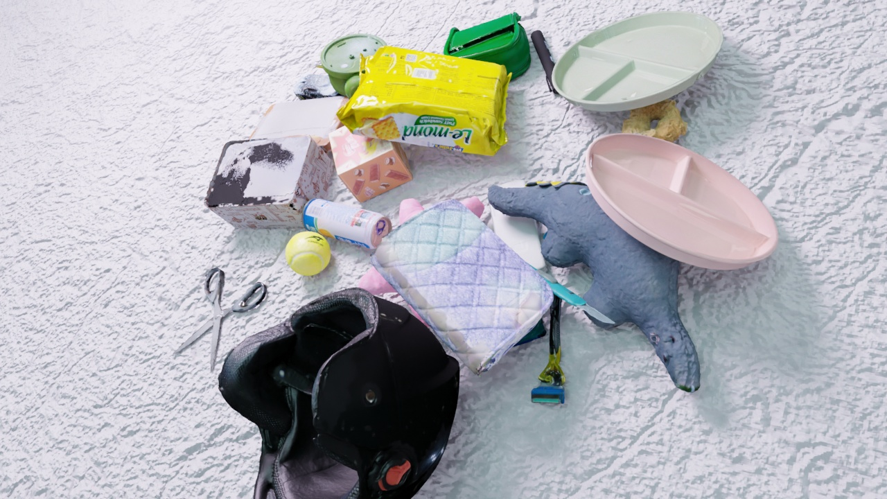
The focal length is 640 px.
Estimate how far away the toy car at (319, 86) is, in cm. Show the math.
Edge pixels: (293, 92), (333, 88)
True size parallel to the image plane ≈ 7.2 cm
Apparent size = √((333 - 293)² + (92 - 88)²) = 40 px
Distance from the camera = focal length × true size / apparent size = 640 × 7.2 / 40 = 115.2 cm
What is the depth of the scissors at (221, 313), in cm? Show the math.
Edge pixels: (214, 268), (179, 353)
True size parallel to the image plane ≈ 14.2 cm
Apparent size = √((214 - 179)² + (353 - 268)²) = 92 px
Distance from the camera = focal length × true size / apparent size = 640 × 14.2 / 92 = 98.8 cm
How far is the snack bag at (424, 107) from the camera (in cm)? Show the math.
Edge pixels: (338, 110), (507, 137)
True size parallel to the image plane ≈ 25.3 cm
Apparent size = √((507 - 338)² + (137 - 110)²) = 171 px
Distance from the camera = focal length × true size / apparent size = 640 × 25.3 / 171 = 94.7 cm
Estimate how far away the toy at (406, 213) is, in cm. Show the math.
Edge pixels: (476, 196), (413, 314)
True size parallel to the image plane ≈ 17.8 cm
Apparent size = √((476 - 413)² + (314 - 196)²) = 134 px
Distance from the camera = focal length × true size / apparent size = 640 × 17.8 / 134 = 85.0 cm
